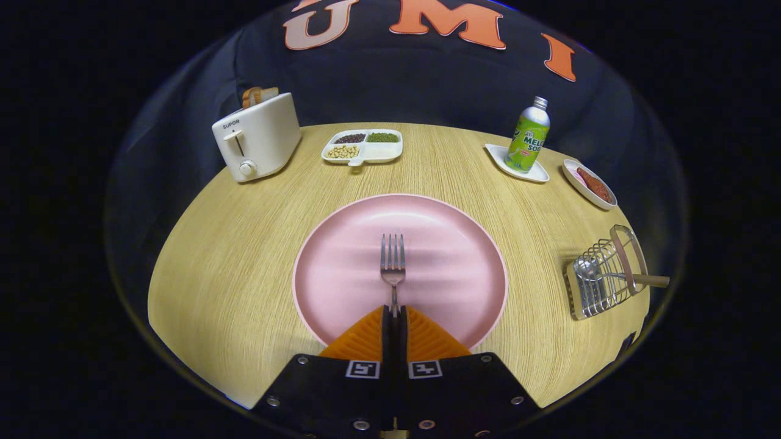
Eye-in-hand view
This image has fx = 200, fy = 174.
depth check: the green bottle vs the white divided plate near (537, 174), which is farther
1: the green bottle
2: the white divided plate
2
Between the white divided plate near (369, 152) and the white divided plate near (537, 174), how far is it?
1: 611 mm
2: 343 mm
2
